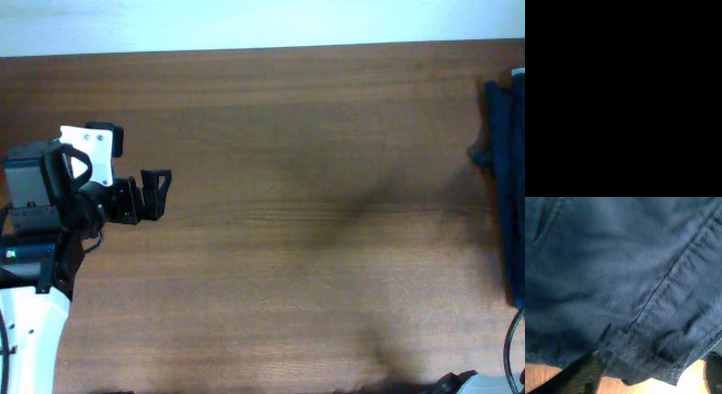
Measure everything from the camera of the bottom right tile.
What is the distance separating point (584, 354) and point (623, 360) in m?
0.03

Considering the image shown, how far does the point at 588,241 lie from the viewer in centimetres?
8.8

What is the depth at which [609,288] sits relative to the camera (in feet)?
0.32

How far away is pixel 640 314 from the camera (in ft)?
0.32

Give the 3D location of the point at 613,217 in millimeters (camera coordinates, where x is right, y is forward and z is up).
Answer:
(-4, 81, 35)

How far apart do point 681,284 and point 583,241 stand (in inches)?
2.05

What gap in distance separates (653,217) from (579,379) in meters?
0.07

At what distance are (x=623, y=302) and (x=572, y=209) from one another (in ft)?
0.17

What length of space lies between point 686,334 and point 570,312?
0.219 feet

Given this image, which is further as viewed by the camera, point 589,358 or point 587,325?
point 587,325

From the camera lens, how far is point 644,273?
0.297ft

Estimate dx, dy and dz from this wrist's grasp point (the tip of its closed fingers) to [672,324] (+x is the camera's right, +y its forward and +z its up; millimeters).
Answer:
(12, 2, 19)

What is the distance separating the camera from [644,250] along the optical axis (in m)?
0.08

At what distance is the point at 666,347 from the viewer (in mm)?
101

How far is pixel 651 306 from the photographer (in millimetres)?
95

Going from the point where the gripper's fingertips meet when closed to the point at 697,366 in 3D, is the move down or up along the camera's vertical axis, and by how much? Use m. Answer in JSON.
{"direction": "down", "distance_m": 0.024}

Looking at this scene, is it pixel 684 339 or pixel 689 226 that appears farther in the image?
pixel 684 339

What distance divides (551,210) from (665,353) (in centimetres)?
9.4

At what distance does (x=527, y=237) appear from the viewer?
0.305ft

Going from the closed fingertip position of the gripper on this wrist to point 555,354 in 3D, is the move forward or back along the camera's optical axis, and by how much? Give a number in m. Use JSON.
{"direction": "forward", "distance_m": 0.027}

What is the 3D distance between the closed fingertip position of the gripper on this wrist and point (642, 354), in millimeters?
11

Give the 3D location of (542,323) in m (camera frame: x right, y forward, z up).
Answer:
(-0.047, 0.114, -0.017)

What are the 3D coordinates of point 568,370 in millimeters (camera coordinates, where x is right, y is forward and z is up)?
(-21, 73, -29)

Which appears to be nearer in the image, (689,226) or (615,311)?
(689,226)

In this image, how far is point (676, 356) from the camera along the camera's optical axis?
0.10 meters
